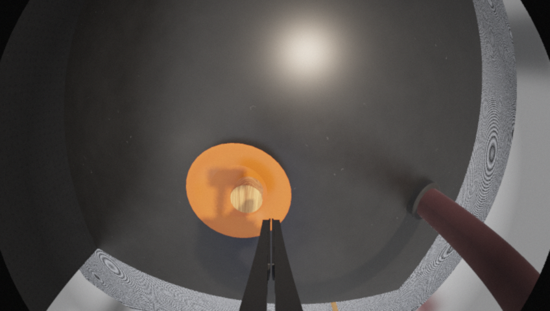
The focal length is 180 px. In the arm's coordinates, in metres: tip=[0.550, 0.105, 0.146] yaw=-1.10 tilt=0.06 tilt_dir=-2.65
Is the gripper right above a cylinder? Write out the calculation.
Cylinder: at (247, 194)
Spot straight below the gripper: (271, 163)
Gap right in the image ≈ -0.033 m
Gap up in the image ≈ -0.039 m
Image right, in the arm's axes = (cos(yaw), sin(yaw)) = (cos(-1.10), sin(-1.10)) = (0.454, -0.891)
Image up, in the arm's axes = (-sin(yaw), cos(yaw)) = (0.891, 0.454)
Move = gap right × image right + gap up × image up = -0.033 × (0.454, -0.891) + (-0.039) × (0.891, 0.454) = (-0.050, 0.012) m
Goal = tip + move = (0.550, 0.105) + (-0.050, 0.012) = (0.500, 0.117) m
Distance to move = √((-0.050)² + 0.012²) = 0.051 m
Lined up (within 0.02 m)? 0.051 ≥ 0.02, so no
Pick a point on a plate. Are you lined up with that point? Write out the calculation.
Plate: at (220, 181)
Spot straight below the gripper: (271, 163)
Gap right in the image ≈ -0.079 m
Gap up in the image ≈ -0.033 m
Image right, in the arm's axes = (cos(yaw), sin(yaw)) = (cos(-1.10), sin(-1.10)) = (0.454, -0.891)
Image up, in the arm's axes = (-sin(yaw), cos(yaw)) = (0.891, 0.454)
Move = gap right × image right + gap up × image up = -0.079 × (0.454, -0.891) + (-0.033) × (0.891, 0.454) = (-0.065, 0.055) m
Goal = tip + move = (0.550, 0.105) + (-0.065, 0.055) = (0.485, 0.160) m
Distance to move = √((-0.065)² + 0.055²) = 0.085 m
Lined up (within 0.02 m)? 0.085 ≥ 0.02, so no
